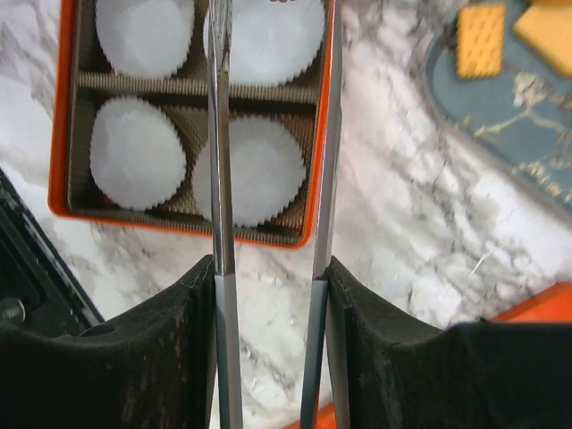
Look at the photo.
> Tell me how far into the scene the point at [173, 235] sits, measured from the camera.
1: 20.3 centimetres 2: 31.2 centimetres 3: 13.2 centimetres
2
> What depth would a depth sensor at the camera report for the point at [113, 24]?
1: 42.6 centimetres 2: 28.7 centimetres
2
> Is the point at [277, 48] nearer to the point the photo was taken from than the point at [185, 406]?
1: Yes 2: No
2
